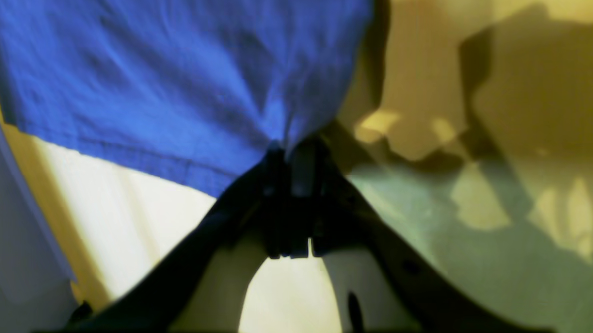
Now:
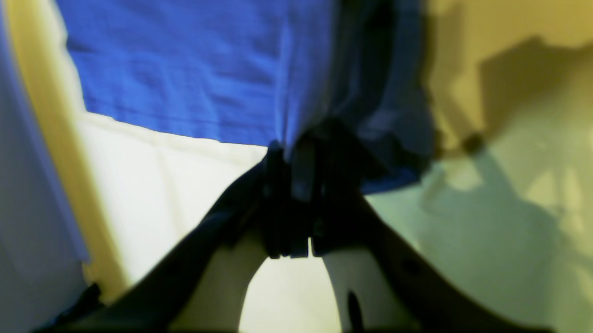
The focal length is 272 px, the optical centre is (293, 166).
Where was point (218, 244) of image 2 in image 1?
on the gripper
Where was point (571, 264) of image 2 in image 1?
out of view
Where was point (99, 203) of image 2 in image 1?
[70, 219]
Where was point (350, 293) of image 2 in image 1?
on the gripper
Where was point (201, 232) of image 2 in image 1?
on the gripper
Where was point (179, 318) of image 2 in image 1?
on the gripper
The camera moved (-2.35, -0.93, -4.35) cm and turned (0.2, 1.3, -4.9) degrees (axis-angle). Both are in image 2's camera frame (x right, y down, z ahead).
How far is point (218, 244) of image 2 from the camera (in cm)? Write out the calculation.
Match in image 1: it moves with the camera, so can't triangulate
Depth ≈ 6.7 cm
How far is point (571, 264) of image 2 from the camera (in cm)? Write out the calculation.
Match in image 1: out of view, so can't triangulate
Depth ≈ 13.3 cm
